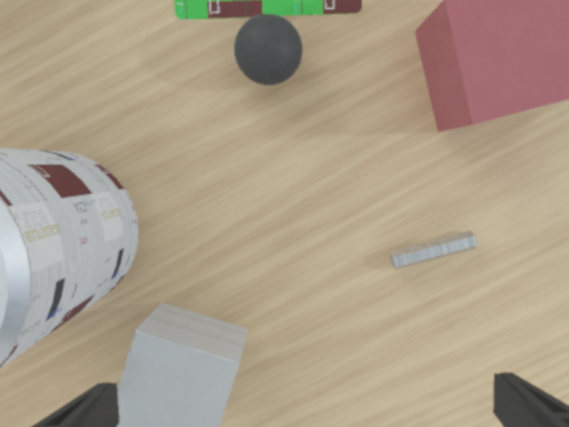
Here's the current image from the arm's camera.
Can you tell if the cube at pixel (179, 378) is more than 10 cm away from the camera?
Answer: Yes
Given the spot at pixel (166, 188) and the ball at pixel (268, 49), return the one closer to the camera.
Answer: The ball at pixel (268, 49)
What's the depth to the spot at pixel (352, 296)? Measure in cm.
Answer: 25.4 cm
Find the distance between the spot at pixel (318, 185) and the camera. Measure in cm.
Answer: 24.9 cm
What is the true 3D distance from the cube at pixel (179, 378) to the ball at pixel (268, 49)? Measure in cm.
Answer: 13.9 cm
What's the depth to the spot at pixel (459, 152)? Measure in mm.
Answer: 246 mm
